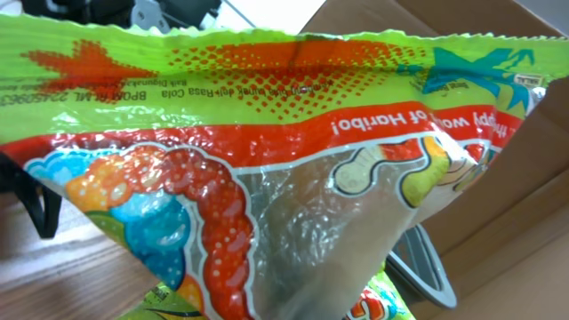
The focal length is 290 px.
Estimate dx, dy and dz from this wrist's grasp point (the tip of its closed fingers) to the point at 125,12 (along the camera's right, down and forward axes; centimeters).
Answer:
(-15.2, -17.7, 18.4)

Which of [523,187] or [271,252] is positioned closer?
[271,252]

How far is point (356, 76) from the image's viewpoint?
94 mm

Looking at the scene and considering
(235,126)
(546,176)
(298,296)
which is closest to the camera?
(298,296)

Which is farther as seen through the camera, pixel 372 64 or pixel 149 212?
pixel 372 64

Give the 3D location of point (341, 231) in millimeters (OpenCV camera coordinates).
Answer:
(15, 18, 72)

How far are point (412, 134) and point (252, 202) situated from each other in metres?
0.052

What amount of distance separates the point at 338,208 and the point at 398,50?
0.054 m

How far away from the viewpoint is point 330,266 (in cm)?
6.8

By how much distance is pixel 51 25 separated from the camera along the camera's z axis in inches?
3.19

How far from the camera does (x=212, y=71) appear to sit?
3.57 inches

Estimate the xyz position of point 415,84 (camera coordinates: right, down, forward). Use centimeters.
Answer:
(4.4, -2.5, 9.5)

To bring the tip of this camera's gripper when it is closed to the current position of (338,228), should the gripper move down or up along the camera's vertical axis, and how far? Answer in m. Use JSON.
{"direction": "up", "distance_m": 0.017}

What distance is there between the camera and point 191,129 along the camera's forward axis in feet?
0.275

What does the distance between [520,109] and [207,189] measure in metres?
0.105

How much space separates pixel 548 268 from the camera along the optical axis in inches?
22.76

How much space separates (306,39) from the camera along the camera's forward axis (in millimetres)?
87

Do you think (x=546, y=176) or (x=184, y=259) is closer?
(x=184, y=259)

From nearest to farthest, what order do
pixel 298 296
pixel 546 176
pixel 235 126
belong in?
1. pixel 298 296
2. pixel 235 126
3. pixel 546 176

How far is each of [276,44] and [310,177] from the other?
0.041 meters

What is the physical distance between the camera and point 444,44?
90 mm

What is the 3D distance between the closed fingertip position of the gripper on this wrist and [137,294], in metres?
0.379

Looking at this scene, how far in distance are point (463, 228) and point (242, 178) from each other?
2.386 feet

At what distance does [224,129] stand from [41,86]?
58 mm

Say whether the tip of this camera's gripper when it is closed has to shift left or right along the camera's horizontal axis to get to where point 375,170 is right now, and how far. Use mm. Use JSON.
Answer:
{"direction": "right", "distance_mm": 26}

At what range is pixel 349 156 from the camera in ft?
0.270

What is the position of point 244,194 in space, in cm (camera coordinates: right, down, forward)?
(-1.0, 0.9, 7.4)
